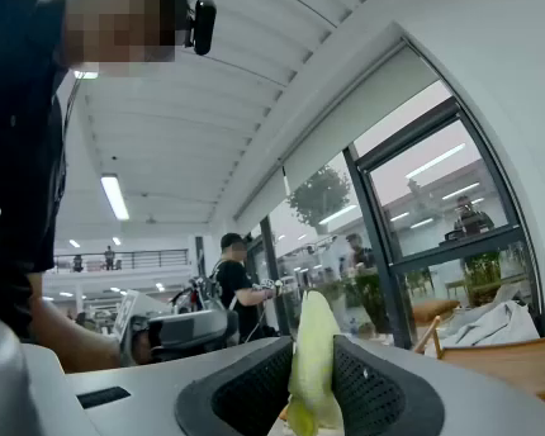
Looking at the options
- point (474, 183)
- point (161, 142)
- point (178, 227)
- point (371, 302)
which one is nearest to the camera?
point (474, 183)

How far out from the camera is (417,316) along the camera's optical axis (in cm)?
95.7

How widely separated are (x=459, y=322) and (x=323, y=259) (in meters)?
1.26

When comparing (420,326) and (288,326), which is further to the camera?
(288,326)

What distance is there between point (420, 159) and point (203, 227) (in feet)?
12.19

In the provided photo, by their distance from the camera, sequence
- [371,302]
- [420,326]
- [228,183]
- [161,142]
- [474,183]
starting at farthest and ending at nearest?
[228,183]
[161,142]
[371,302]
[420,326]
[474,183]

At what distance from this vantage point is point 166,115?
1.80 meters

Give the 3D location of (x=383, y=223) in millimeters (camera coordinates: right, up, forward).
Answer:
(774, -25, 1203)

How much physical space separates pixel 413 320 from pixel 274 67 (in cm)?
229.5

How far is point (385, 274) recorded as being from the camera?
1106mm

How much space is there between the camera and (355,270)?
4.792 feet

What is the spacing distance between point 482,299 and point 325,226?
1.37 meters

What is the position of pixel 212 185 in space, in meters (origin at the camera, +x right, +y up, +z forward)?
(-0.933, 0.505, 3.001)

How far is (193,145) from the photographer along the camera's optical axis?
221.9cm

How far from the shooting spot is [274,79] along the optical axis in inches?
62.82

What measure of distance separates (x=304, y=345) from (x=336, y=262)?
1.69 meters

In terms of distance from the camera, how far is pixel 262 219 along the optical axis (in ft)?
8.71

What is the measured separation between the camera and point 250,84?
1.63 m

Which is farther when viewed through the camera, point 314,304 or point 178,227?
point 178,227

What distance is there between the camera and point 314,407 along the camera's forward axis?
0.07m

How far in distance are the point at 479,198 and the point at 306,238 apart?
1.56 m

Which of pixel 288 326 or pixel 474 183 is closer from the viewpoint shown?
pixel 474 183

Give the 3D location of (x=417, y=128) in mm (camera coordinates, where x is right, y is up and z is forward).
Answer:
(863, 594, 942)
